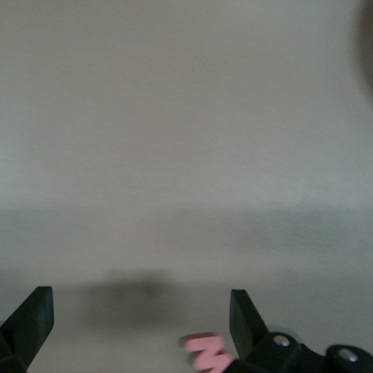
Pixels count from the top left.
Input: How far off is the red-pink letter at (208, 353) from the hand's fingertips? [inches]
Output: 3 inches
